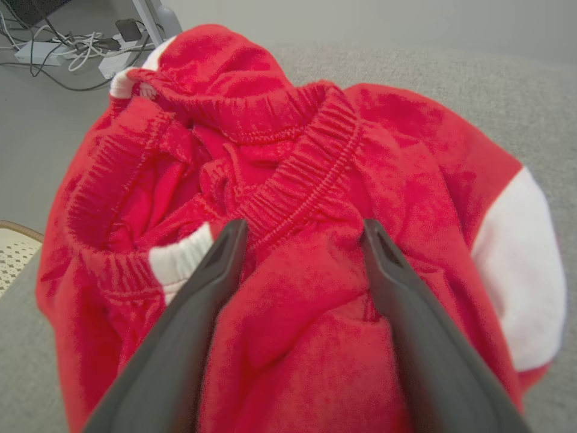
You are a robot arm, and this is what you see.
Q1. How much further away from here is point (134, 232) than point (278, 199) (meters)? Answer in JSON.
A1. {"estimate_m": 0.023}

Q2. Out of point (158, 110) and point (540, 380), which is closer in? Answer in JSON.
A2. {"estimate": "point (540, 380)"}

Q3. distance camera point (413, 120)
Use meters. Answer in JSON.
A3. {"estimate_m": 0.127}

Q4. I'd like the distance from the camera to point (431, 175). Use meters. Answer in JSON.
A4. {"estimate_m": 0.104}

